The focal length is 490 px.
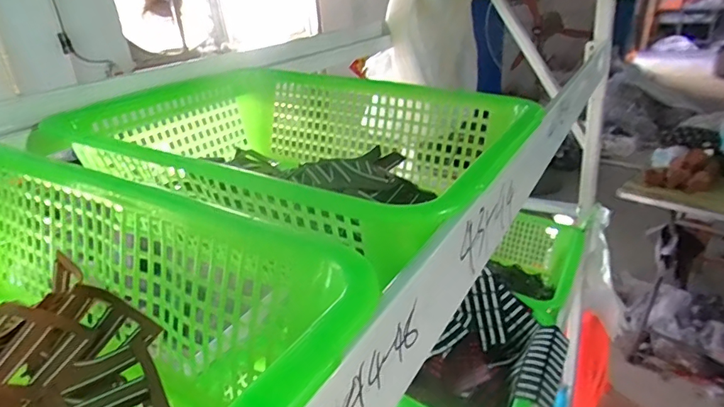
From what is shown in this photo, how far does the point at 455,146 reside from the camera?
0.52 meters

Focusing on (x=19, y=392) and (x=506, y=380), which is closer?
(x=19, y=392)

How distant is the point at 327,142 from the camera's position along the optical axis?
59.6 centimetres

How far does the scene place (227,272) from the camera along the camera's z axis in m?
0.26

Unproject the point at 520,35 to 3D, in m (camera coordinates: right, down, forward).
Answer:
(0.295, -0.313, 0.919)

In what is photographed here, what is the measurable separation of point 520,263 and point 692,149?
1.00m

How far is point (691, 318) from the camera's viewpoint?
1.77m

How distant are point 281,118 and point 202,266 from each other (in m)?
0.38

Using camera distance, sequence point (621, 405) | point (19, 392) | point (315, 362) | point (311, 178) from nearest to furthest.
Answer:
point (315, 362) → point (19, 392) → point (311, 178) → point (621, 405)

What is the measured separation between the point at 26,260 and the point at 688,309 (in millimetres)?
2063

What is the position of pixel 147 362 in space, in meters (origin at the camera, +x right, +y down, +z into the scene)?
(-0.125, 0.093, 0.287)

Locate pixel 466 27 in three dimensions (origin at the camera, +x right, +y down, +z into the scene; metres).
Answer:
(0.226, -0.381, 1.071)

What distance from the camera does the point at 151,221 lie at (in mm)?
289

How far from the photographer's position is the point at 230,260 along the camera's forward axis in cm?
25.9

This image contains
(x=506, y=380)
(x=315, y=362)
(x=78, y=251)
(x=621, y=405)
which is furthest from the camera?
(x=621, y=405)

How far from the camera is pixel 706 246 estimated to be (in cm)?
200.9

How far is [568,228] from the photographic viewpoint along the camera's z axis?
97.6 cm

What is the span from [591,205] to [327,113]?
645 millimetres

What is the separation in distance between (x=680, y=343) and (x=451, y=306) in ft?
6.39

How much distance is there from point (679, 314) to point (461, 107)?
1.76 meters

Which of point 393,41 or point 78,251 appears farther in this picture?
point 393,41

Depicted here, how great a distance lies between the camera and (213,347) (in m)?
0.27
